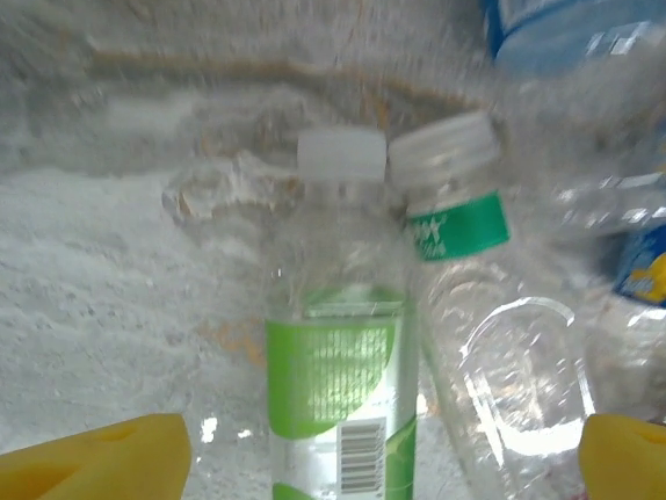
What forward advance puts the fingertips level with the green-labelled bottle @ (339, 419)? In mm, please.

47

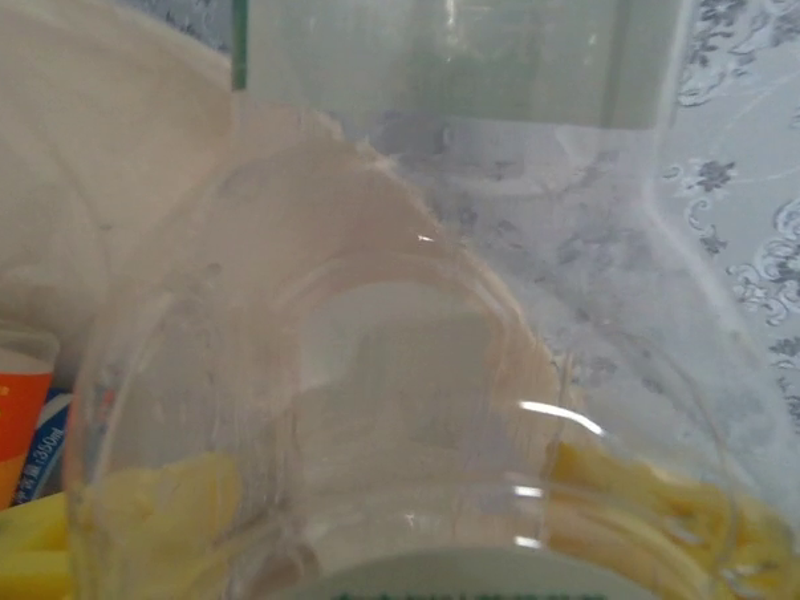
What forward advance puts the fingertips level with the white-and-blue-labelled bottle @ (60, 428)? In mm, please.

71

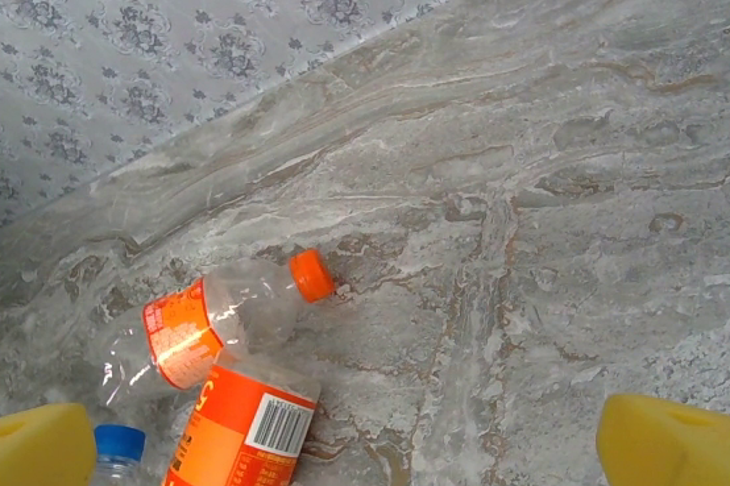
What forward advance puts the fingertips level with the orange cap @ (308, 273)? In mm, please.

194

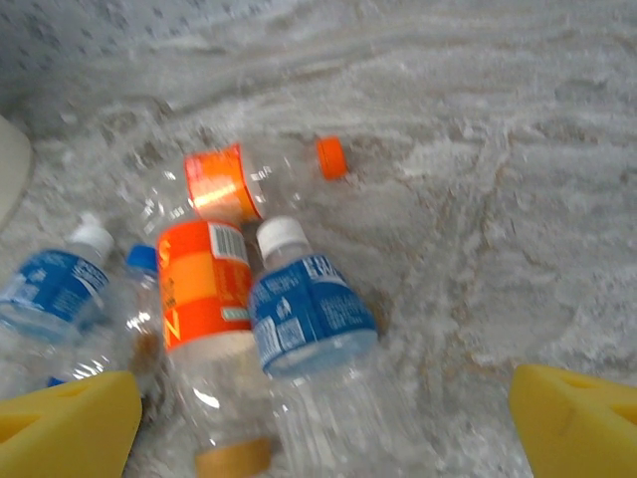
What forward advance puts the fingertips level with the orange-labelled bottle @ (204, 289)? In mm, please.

122

